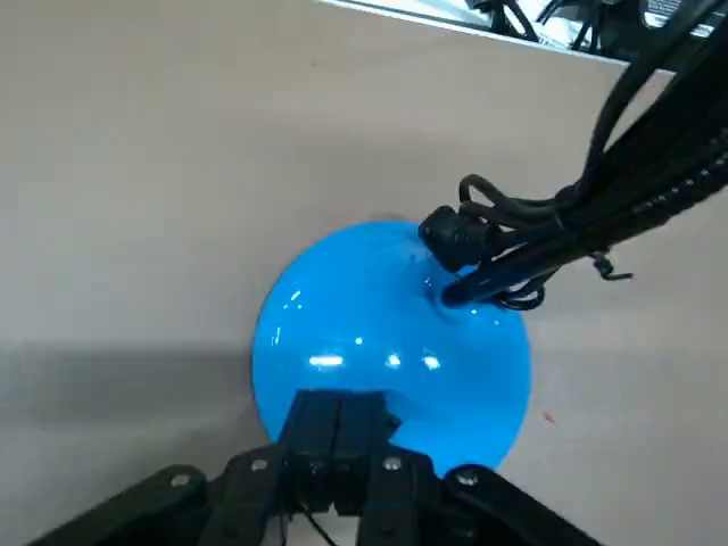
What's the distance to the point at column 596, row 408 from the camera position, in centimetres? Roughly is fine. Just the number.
24

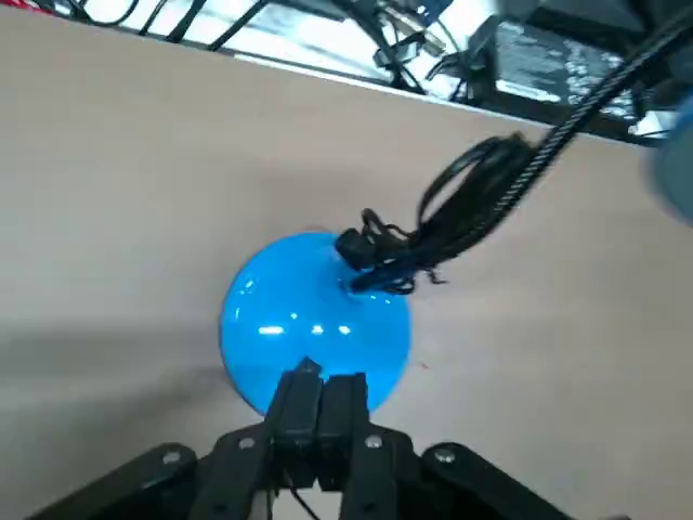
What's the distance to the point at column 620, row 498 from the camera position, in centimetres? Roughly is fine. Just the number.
37

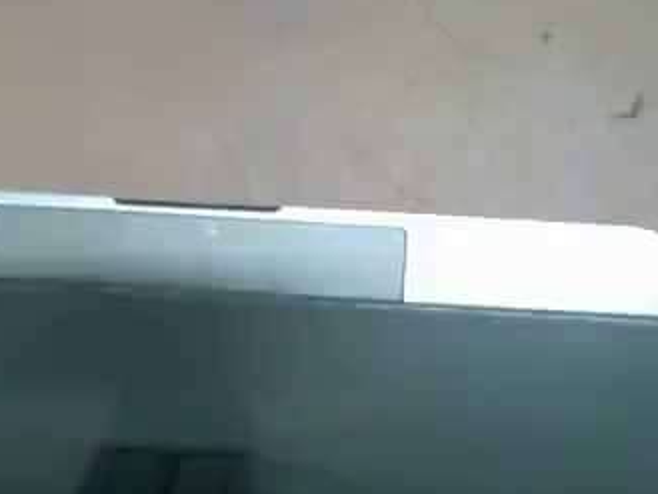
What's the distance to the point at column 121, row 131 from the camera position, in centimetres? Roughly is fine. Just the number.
25

